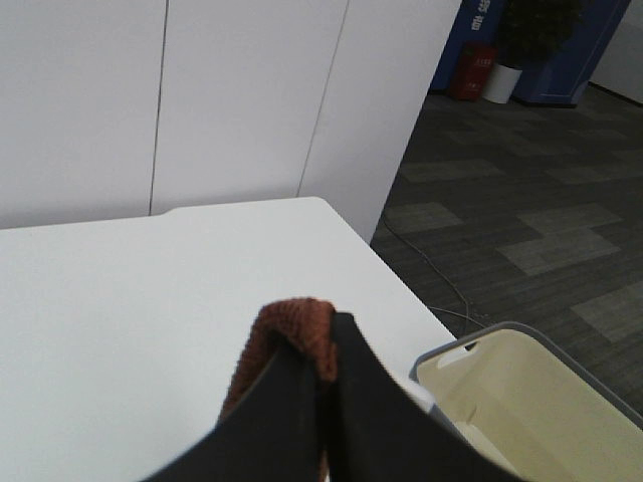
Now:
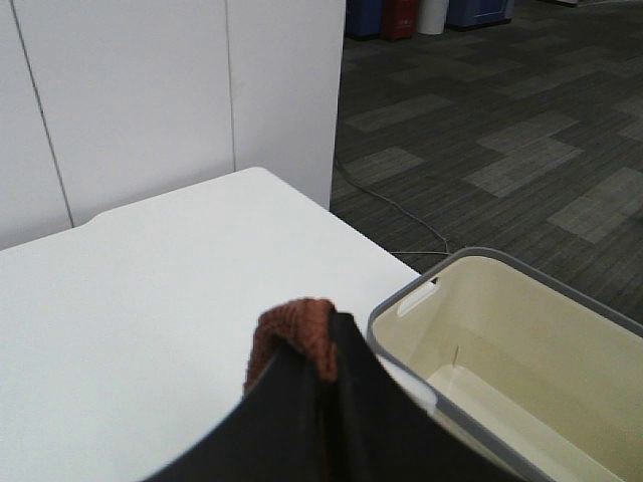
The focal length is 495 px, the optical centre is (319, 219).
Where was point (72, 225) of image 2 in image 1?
[149, 213]
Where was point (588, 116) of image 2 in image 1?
[632, 218]
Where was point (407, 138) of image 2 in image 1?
[451, 196]
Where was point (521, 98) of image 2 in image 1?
[570, 184]
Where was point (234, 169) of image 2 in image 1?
[297, 195]
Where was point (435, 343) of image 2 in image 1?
[457, 400]
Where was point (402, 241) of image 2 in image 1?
[426, 294]
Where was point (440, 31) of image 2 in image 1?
[505, 101]
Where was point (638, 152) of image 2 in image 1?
out of view
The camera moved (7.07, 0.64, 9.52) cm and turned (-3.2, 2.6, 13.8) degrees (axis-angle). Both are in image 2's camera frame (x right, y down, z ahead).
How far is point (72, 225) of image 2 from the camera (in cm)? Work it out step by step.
Match in image 1: (149, 213)
Lens distortion: small
Corrected for the turn = (149, 213) rotated by (3.2, -2.6, -13.8) degrees = (124, 229)
Parallax in x = 124 - 72 = 52 px
Pixels from centre = 124 - 319 = -195 px
Depth = (focal length * move right - pixels from centre * move ahead) / parallax = (495 * 7.07 - (-195) * 9.52) / 52 = (3499.65 - (-1856.4)) / 52 = 5356.05 / 52 = 103.0 cm
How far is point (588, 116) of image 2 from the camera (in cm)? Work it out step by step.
Match in image 1: (632, 218)
Lens distortion: small
Corrected for the turn = (632, 218) rotated by (3.2, -2.6, -13.8) degrees = (591, 120)
Parallax in y = 120 - 116 = 4 px, too small to triangulate
Estimated depth: about 347.9 cm
